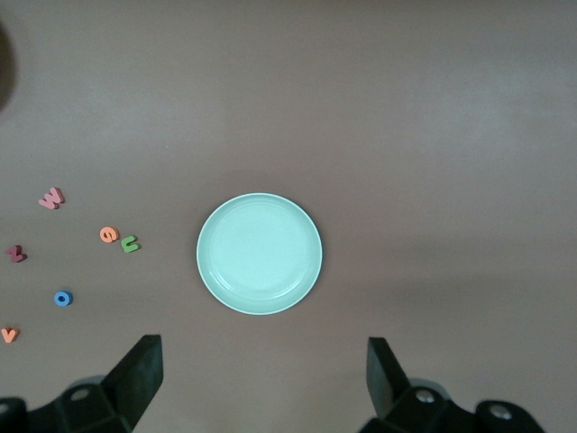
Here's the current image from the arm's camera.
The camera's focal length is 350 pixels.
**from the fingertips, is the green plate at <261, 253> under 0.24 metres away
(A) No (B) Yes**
(A) No

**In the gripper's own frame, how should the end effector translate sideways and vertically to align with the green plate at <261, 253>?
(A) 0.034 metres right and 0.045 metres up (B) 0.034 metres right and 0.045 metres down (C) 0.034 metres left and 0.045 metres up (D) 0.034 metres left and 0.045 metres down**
(D) 0.034 metres left and 0.045 metres down

